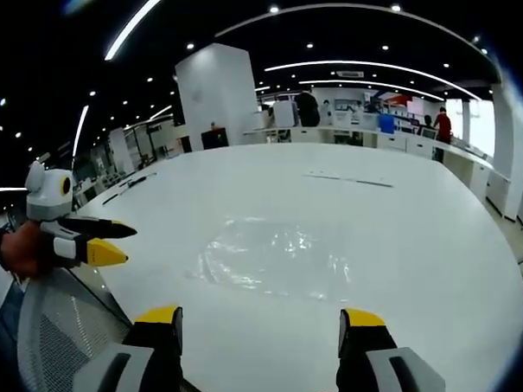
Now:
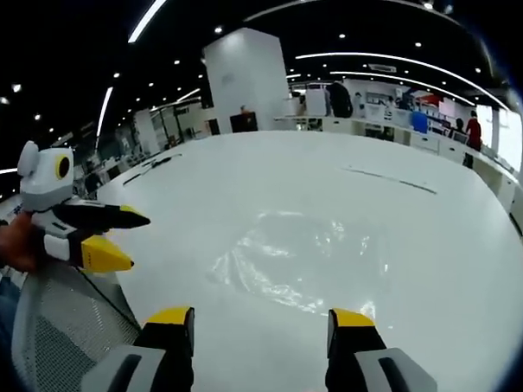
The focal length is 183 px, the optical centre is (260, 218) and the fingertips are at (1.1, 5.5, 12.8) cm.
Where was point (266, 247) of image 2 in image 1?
[233, 247]
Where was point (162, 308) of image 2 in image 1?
[150, 307]
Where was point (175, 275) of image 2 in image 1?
[157, 276]
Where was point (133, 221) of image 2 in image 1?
[123, 232]
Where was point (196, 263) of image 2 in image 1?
[175, 264]
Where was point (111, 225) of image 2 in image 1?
[105, 235]
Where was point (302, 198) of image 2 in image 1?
[266, 205]
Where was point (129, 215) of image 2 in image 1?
[120, 227]
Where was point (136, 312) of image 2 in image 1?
[126, 309]
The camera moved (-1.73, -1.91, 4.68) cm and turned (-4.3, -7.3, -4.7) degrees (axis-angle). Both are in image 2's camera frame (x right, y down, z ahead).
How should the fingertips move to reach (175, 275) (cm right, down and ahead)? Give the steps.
In image 1: (157, 276)
Lens distortion: too large to triangulate
Depth ≈ 24.1 cm
Right of the camera ≈ -12.7 cm
Down from the camera ≈ 8.5 cm
Offset = (right, down, depth) − fingertips = (-12.7, 8.5, 24.1) − (1.1, 5.5, 12.8) = (-13.8, 3.0, 11.3) cm
Between the fingers? no
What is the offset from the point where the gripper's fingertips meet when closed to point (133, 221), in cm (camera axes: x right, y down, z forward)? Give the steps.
In image 1: (123, 232)
Lens distortion: too large to triangulate
Depth ≈ 20.1 cm
Right of the camera ≈ -16.9 cm
Down from the camera ≈ 0.5 cm
Offset = (right, down, depth) − fingertips = (-16.9, 0.5, 20.1) − (1.1, 5.5, 12.8) = (-18.0, -5.0, 7.3) cm
Between the fingers? no
